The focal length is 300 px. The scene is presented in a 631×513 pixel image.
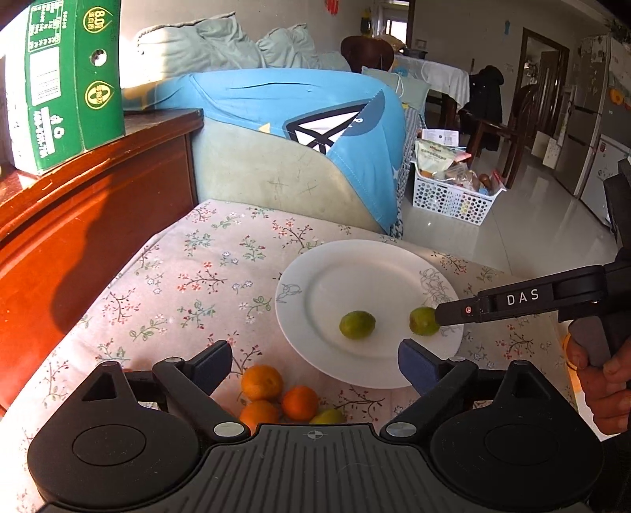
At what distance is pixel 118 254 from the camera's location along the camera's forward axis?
12.68 inches

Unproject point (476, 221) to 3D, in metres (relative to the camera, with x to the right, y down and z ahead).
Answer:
(0.717, -0.233, 1.172)

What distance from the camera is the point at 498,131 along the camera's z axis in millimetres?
1549

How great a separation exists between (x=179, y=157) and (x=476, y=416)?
1.508ft

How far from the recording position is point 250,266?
354 millimetres

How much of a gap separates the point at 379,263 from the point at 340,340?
0.126 meters

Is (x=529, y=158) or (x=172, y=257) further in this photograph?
(x=529, y=158)

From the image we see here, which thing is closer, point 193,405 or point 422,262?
point 193,405

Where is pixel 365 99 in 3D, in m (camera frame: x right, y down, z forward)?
(0.061, -0.212, 0.313)

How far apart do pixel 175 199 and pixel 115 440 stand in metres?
0.431

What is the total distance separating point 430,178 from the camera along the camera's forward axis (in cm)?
112.0

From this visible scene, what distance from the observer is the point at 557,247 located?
1.192 m

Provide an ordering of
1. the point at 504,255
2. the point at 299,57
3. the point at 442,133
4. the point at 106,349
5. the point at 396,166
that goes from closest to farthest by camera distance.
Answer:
1. the point at 106,349
2. the point at 396,166
3. the point at 299,57
4. the point at 504,255
5. the point at 442,133

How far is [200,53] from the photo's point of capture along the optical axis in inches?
20.62

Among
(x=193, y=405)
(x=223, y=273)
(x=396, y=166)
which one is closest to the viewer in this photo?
(x=193, y=405)

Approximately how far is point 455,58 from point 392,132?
14.517 ft

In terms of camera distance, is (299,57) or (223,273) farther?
(299,57)

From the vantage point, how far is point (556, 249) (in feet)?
3.850

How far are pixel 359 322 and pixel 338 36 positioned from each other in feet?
7.446

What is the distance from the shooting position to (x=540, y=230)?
4.273ft

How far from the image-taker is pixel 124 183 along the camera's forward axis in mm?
299

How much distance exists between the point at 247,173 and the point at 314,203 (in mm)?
113

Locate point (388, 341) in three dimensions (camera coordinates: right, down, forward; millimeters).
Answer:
(71, 67, 279)
